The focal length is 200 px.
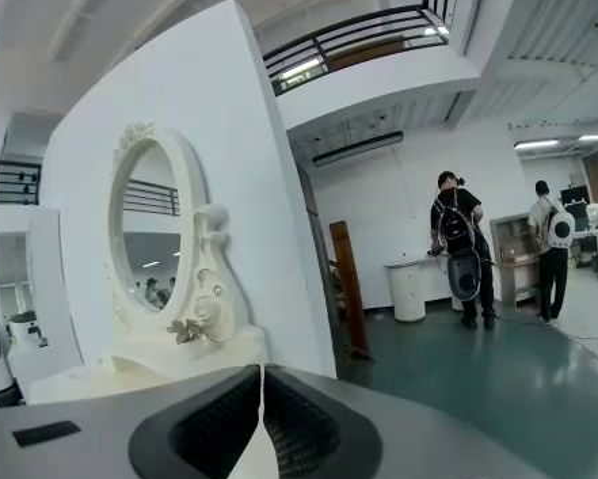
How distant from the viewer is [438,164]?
2.72 meters

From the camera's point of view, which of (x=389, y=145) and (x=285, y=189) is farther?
(x=389, y=145)

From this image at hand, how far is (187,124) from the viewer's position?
0.50 meters

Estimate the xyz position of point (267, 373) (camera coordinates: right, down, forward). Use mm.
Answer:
(-14, 68, 90)

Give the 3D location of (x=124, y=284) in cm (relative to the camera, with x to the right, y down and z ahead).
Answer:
(-62.8, 15.2, 56.0)

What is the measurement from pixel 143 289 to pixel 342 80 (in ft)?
7.88

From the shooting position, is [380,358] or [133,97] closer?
[133,97]

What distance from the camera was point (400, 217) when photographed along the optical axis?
2.81 m

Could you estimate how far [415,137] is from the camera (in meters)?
2.81

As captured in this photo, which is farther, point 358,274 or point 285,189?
point 358,274

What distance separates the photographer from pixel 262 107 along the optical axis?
43.8cm

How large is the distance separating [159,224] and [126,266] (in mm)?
259

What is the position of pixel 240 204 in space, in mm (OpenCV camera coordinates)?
(-129, -81, 443)

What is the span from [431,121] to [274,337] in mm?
3726

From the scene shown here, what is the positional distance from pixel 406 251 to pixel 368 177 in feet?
3.88

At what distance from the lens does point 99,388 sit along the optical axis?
0.33 metres

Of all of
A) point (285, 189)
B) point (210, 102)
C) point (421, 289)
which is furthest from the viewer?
point (421, 289)

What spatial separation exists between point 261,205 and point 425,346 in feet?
6.69

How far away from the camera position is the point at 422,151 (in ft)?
9.14

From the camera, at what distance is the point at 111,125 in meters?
0.66

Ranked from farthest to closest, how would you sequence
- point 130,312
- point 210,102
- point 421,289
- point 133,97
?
point 421,289 > point 133,97 > point 130,312 > point 210,102

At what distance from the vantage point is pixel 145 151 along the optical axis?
549 millimetres

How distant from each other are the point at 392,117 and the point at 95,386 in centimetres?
352.3
